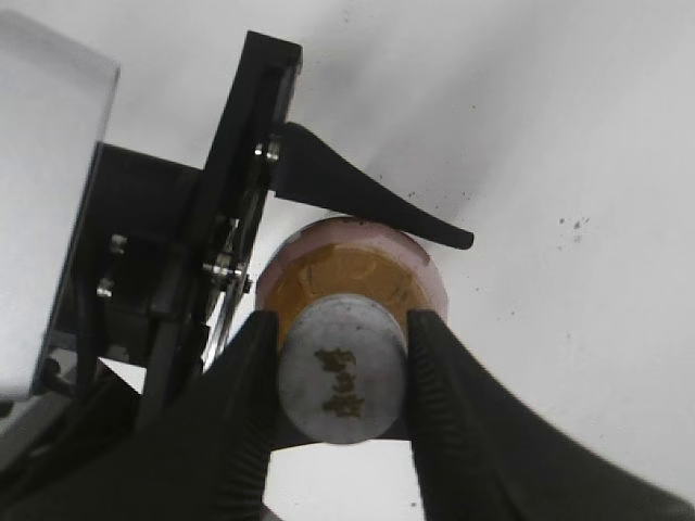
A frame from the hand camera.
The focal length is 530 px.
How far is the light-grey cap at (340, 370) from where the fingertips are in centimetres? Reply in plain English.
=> roughly 1.1 centimetres
